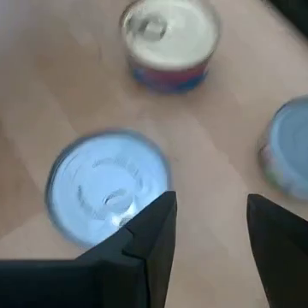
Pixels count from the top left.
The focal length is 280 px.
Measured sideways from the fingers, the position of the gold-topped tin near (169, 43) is 2.6 cm left.
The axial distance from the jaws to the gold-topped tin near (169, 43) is 14.8 cm.
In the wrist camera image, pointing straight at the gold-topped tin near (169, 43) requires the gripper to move up.
